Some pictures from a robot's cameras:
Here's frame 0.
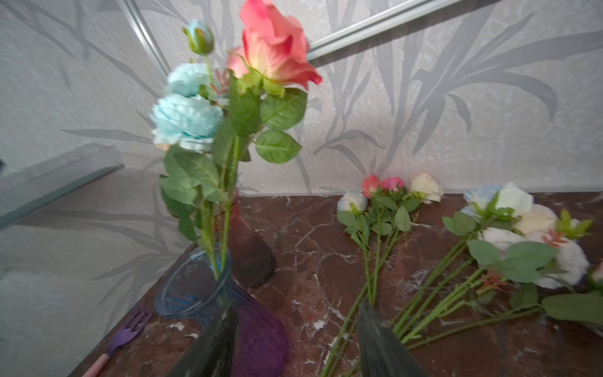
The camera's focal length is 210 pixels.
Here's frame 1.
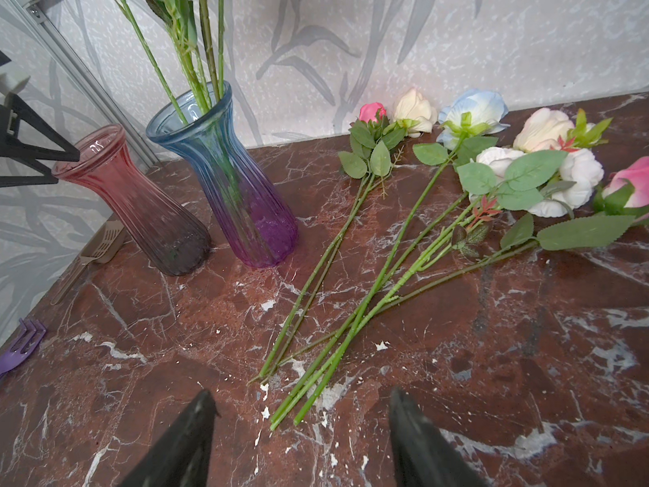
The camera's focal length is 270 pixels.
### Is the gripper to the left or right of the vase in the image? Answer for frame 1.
Right

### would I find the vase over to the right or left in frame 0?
Left

